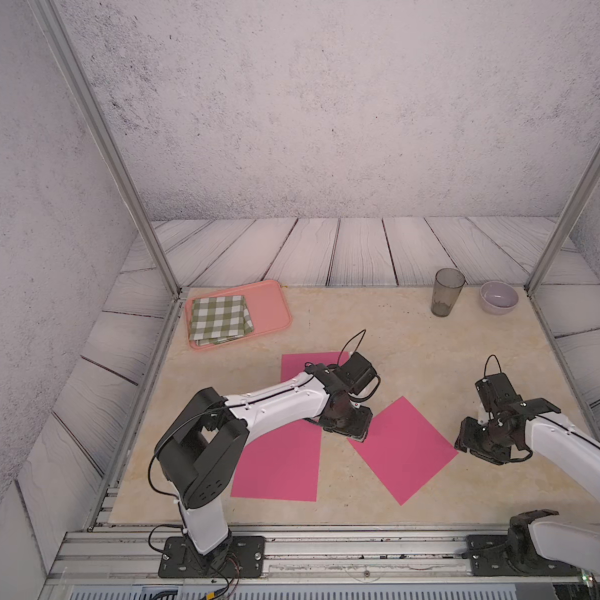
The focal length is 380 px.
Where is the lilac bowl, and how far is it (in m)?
(495, 297), 1.163 m
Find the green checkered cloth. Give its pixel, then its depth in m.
(214, 320), 1.144 m
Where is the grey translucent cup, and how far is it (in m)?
(449, 282), 1.067 m
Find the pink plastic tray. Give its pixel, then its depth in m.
(267, 309), 1.175 m
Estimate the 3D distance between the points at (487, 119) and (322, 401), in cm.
75.8
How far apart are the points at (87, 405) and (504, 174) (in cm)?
115.6
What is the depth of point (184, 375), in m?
1.039
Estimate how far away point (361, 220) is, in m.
1.097
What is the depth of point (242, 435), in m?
0.463
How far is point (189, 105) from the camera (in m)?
0.859
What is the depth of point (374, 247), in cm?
116.7
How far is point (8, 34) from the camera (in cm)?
65.3
